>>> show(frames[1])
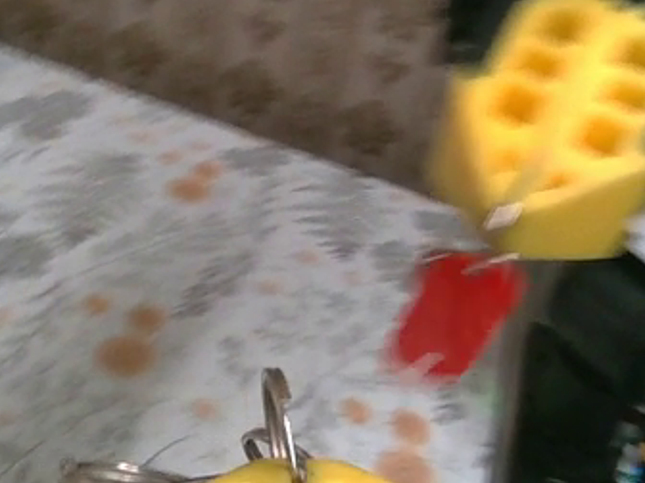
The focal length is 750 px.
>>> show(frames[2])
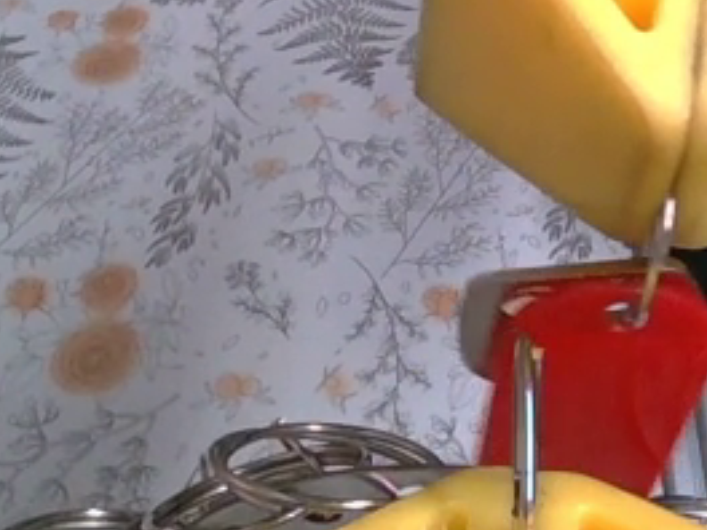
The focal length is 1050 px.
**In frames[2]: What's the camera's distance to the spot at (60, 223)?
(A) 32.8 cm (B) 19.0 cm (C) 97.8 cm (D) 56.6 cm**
D

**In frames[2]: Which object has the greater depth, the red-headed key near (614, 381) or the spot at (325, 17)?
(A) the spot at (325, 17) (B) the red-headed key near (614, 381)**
A

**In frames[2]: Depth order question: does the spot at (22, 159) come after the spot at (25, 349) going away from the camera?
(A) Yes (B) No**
A

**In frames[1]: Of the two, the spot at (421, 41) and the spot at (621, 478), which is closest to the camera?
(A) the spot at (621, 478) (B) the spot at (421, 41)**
A

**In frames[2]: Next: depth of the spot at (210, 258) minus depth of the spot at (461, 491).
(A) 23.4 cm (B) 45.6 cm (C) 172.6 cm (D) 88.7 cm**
B

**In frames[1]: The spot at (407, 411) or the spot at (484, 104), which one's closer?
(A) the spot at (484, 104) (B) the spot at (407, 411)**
A

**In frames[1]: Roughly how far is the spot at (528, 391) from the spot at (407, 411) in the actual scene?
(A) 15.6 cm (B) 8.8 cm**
B

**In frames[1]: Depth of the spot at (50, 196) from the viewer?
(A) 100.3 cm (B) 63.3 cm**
B

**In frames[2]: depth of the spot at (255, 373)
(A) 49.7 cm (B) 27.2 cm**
A

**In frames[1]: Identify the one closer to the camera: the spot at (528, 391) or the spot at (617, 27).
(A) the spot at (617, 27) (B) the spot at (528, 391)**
A

